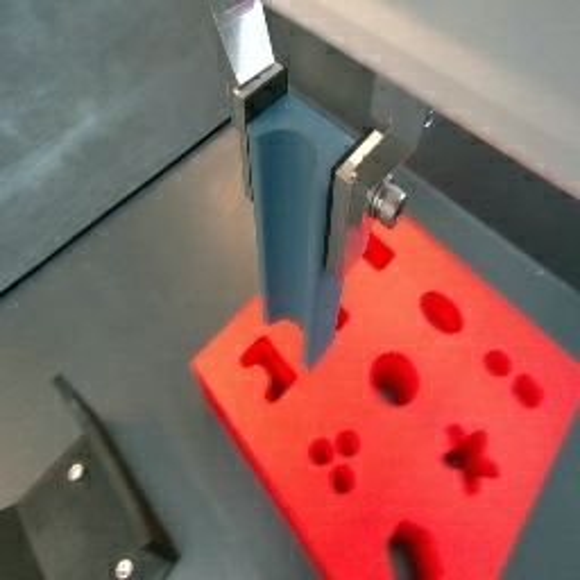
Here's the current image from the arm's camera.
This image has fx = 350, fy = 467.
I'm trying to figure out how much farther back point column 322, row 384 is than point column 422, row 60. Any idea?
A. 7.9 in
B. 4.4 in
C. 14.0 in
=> A
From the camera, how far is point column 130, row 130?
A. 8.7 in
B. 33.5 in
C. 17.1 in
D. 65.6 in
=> C
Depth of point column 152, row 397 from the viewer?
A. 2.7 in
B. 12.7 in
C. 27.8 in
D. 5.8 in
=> B
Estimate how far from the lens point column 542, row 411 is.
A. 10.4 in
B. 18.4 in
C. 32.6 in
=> A
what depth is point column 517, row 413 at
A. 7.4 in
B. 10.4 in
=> B
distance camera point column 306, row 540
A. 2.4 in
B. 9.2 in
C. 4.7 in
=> B
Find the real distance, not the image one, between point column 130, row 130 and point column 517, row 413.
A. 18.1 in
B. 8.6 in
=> A
